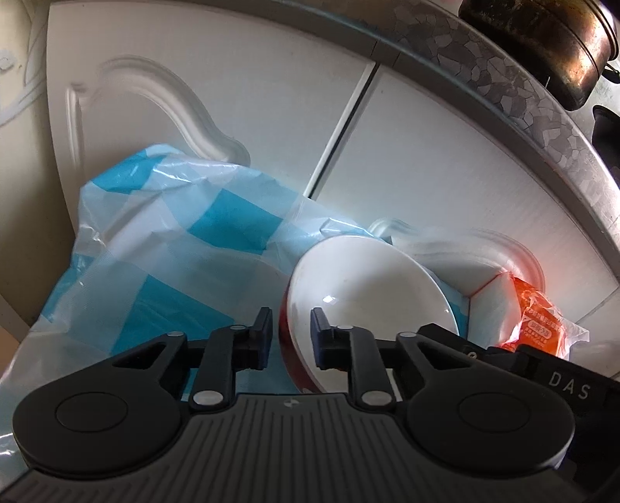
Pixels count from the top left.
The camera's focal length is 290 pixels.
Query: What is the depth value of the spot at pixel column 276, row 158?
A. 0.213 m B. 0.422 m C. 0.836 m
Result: A.
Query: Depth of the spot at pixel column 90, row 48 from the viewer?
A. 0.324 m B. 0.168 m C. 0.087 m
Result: B.
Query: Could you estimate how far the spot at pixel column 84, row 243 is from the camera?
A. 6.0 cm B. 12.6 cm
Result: B.
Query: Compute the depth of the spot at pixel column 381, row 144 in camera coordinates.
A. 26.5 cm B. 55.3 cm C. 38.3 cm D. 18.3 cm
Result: D.
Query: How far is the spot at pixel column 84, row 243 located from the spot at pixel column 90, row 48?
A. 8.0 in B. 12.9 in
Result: A.
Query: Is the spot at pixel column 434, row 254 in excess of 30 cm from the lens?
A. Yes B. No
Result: B.
